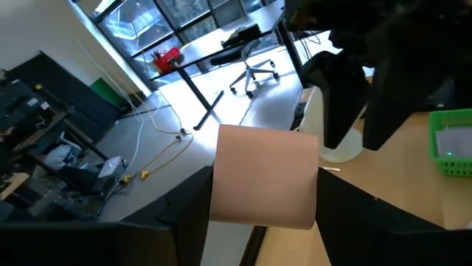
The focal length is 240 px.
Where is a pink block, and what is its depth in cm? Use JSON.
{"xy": [263, 176], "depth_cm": 9.9}
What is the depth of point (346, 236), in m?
0.074
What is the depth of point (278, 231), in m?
0.481
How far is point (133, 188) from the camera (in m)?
2.698
